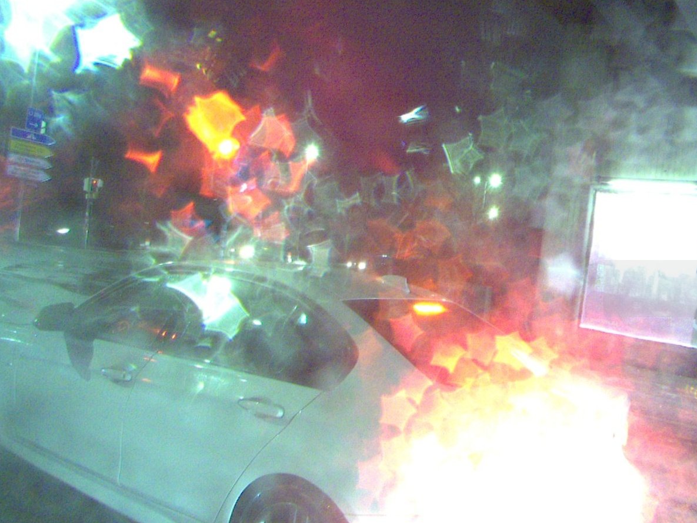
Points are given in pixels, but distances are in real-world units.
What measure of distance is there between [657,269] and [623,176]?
175 centimetres

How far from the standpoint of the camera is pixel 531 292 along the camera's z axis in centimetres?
1308

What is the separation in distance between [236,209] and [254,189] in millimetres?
574

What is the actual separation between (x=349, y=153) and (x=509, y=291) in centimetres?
1756

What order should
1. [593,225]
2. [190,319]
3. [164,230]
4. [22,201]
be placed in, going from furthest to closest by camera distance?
[164,230]
[22,201]
[593,225]
[190,319]

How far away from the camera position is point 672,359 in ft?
31.2

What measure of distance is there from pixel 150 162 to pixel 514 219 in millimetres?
32494

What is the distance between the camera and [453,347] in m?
3.20

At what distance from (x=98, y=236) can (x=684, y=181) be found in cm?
2842

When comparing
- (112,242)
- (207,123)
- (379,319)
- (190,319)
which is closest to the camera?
(379,319)

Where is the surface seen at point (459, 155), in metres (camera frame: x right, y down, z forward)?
(7.17, -6.56, 36.87)

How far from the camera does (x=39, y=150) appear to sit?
26.6m

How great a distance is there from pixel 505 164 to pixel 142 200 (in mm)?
32200

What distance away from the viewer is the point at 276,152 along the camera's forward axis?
75676 millimetres

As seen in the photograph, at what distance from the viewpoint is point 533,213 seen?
17130 millimetres

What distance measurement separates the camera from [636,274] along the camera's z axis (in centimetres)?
984

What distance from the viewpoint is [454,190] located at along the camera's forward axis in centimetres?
3737

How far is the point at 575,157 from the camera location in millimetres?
10730

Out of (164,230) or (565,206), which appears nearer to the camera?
(565,206)

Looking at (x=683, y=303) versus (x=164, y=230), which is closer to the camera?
(x=683, y=303)

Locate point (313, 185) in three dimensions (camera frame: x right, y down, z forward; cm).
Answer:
(-431, -945, 7611)

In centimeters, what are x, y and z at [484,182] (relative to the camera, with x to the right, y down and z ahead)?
(855, -475, 3561)

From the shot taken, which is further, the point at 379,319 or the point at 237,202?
the point at 237,202
